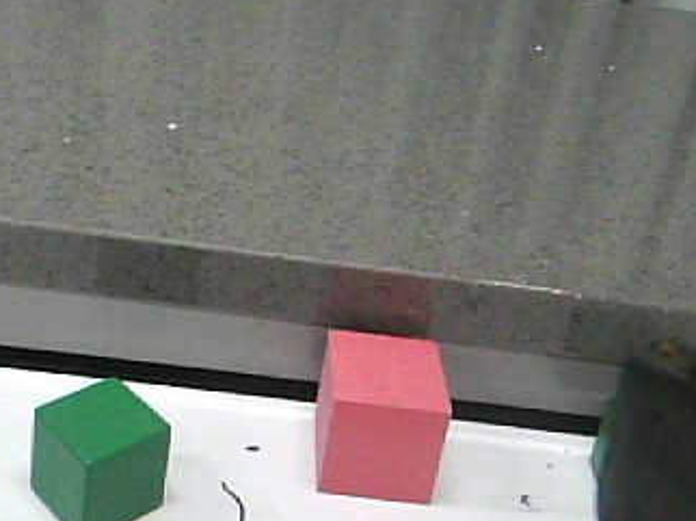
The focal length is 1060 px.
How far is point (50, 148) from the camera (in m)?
0.659
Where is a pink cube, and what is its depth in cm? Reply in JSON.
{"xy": [385, 394], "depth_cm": 53.0}
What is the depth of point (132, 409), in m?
0.513
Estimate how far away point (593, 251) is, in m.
0.620
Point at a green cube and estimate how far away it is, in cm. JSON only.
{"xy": [102, 444], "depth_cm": 49.0}
